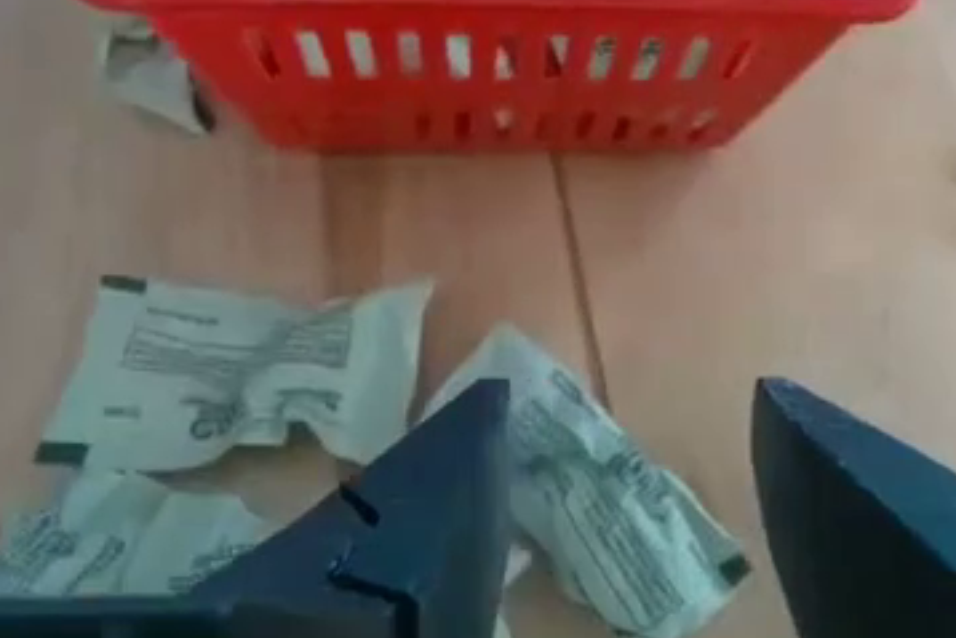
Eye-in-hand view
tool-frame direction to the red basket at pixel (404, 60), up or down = up
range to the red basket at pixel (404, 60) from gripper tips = 6.3cm
